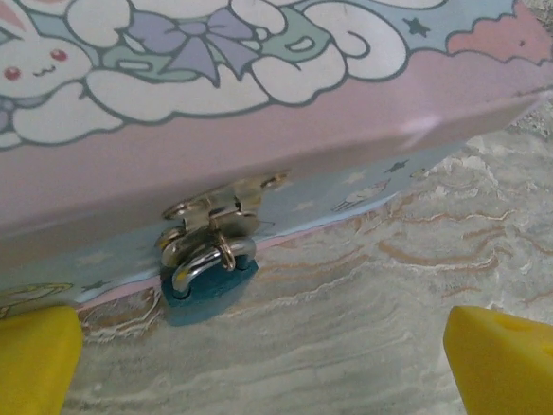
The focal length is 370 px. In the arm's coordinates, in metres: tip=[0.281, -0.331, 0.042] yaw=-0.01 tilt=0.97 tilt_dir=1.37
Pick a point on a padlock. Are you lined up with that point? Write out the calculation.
Padlock: at (209, 293)
Going straight down, the gripper lands at: (242, 338)
Error right in the picture: about -0.014 m
Error up in the picture: about 0.008 m
Picture right, in the arm's axes = (cos(yaw), sin(yaw)) = (cos(-0.01), sin(-0.01)) = (1.000, -0.010)
Picture up, in the arm's axes = (-sin(yaw), cos(yaw)) = (0.010, 1.000)
Move = error right * picture right + error up * picture up = -0.014 * (1.000, -0.010) + 0.008 * (0.010, 1.000) = (-0.014, 0.008) m
New position = tip + move = (0.281, -0.331) + (-0.014, 0.008) = (0.267, -0.323) m
Distance to move = sqrt((-0.014)^2 + 0.008^2) = 0.016 m
Lined up (within 0.02 m)? 0.016 < 0.02, so yes
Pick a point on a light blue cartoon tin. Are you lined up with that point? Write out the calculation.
Light blue cartoon tin: at (233, 75)
Going straight down, the gripper lands at: (242, 338)
Error right in the picture: about -0.018 m
Error up in the picture: about 0.032 m
Picture right, in the arm's axes = (cos(yaw), sin(yaw)) = (cos(-0.01), sin(-0.01)) = (1.000, -0.010)
Picture up, in the arm's axes = (-sin(yaw), cos(yaw)) = (0.010, 1.000)
Move = error right * picture right + error up * picture up = -0.018 * (1.000, -0.010) + 0.032 * (0.010, 1.000) = (-0.018, 0.032) m
New position = tip + move = (0.281, -0.331) + (-0.018, 0.032) = (0.263, -0.299) m
Distance to move = sqrt((-0.018)^2 + 0.032^2) = 0.037 m
Lined up (within 0.02 m)? 0.037 >= 0.02, so no
